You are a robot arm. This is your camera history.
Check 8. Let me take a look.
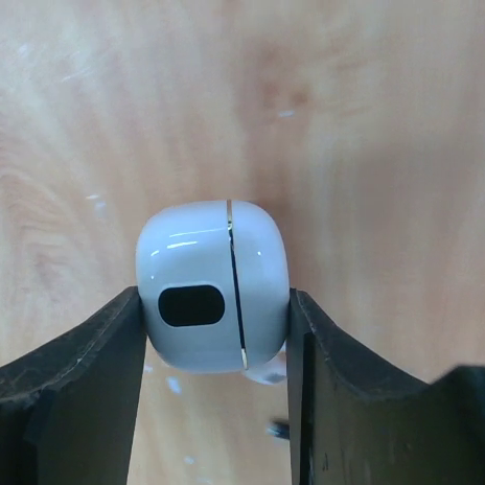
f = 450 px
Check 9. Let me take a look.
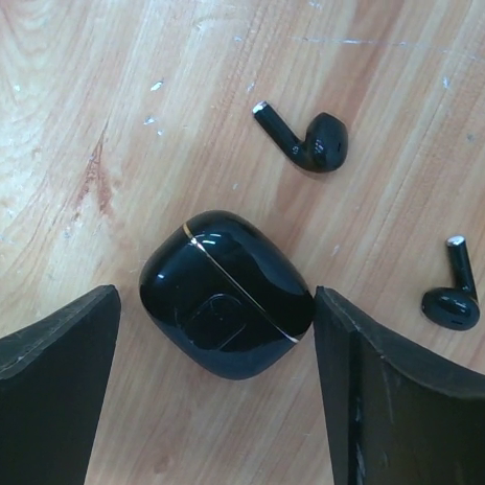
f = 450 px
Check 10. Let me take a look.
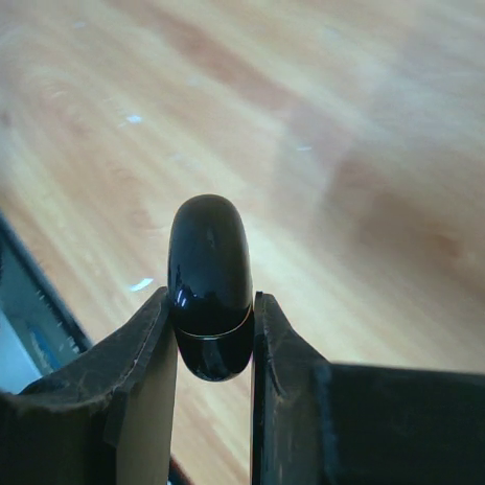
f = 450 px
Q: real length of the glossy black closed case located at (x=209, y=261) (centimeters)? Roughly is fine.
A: 5 cm.
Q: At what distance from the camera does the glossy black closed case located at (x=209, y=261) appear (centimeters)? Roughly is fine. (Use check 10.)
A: 12 cm.
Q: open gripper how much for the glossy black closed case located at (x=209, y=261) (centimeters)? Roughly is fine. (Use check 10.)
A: 2 cm.
